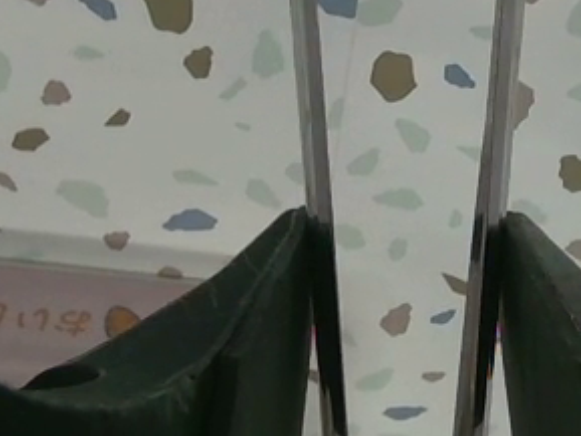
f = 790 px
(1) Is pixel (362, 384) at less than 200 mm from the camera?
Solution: nope
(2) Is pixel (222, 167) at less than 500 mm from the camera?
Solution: yep
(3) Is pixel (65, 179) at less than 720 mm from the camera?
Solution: yep
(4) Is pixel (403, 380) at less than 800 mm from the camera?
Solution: yep
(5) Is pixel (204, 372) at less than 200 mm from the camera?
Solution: yep
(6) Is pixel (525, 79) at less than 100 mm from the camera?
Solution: nope
